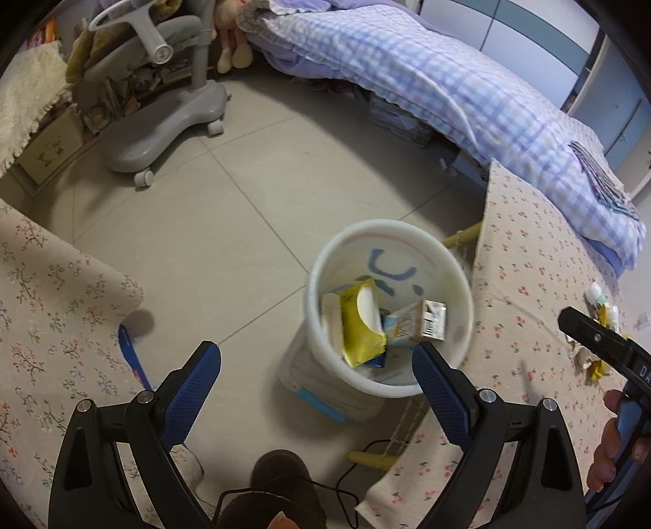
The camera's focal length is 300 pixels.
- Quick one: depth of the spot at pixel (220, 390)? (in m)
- around 0.44 m
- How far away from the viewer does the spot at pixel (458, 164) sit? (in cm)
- around 77 cm
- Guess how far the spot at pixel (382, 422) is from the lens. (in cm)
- around 45 cm
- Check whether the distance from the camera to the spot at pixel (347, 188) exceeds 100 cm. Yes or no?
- no
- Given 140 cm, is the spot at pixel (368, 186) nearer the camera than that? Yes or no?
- yes
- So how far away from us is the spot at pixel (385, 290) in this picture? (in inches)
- around 15 in
